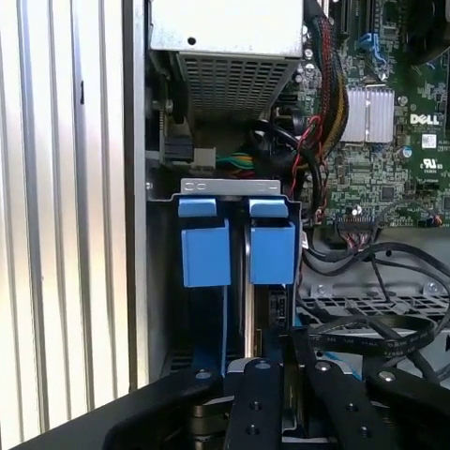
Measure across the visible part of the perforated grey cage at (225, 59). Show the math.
Actual size ≈ 5.3 cm
Edge pixels: (172, 59), (299, 59)
Size in pixels = 299 - 172 = 127 px
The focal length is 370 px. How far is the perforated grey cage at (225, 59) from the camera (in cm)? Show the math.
Depth = focal length × actual size / size in pixels = 370 × 5.3 / 127 = 15.4 cm
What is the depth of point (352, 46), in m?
0.299
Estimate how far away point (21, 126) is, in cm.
29.3
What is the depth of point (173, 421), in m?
0.093
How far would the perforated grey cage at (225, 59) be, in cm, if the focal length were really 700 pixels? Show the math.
Depth = focal length × actual size / size in pixels = 700 × 5.3 / 127 = 29.2 cm
